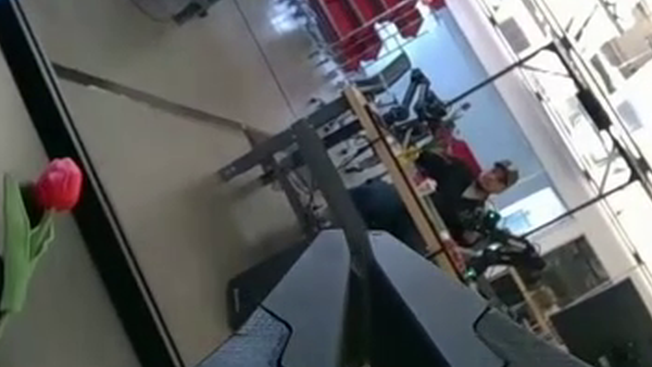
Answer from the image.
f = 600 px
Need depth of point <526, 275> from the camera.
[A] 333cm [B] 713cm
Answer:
A
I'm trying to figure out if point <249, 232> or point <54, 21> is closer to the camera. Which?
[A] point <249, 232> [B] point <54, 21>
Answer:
B
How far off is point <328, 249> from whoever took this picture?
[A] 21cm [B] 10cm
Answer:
B
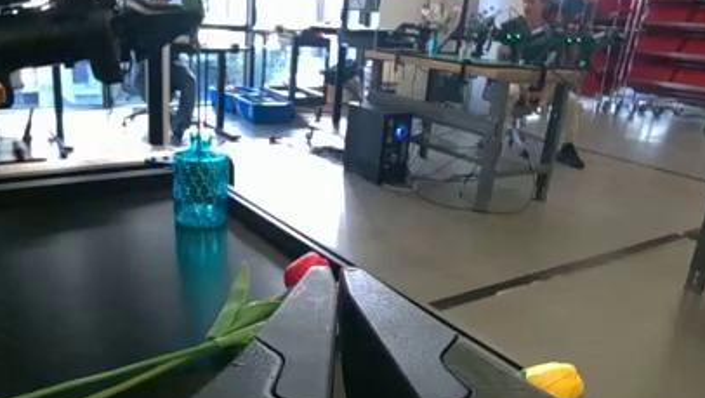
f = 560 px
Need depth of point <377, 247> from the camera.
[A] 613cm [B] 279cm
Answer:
B
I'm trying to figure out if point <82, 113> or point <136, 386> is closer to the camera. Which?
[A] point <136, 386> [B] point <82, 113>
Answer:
A
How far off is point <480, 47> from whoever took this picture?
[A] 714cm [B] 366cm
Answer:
B
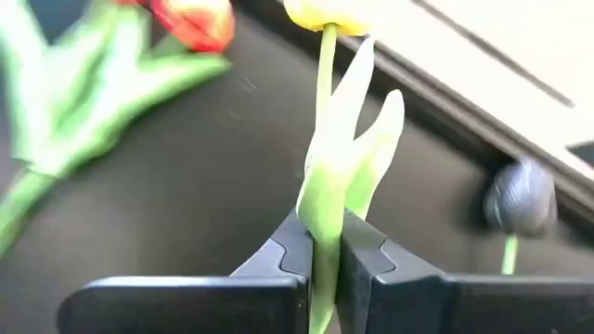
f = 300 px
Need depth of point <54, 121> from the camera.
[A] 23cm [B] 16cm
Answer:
B
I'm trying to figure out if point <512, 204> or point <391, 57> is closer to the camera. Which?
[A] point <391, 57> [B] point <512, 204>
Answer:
B
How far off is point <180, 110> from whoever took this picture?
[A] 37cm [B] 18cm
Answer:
B
